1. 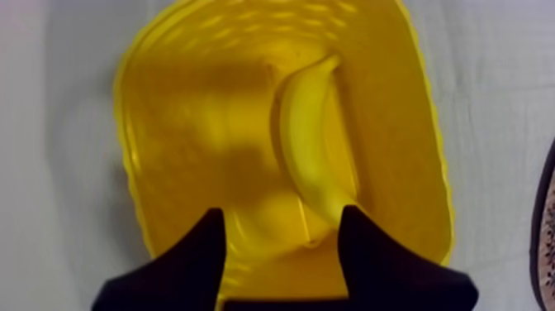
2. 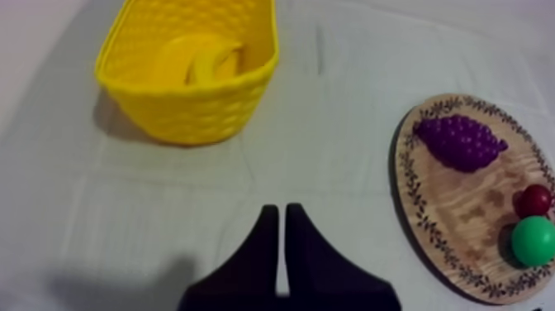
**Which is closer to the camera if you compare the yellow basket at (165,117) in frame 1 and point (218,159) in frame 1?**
yellow basket at (165,117) in frame 1

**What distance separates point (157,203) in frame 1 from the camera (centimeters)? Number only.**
21.6

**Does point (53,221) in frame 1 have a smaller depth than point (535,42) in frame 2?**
Yep

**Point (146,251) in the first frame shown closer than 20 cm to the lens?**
Nope

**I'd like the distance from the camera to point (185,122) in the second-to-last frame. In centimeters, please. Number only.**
25.6

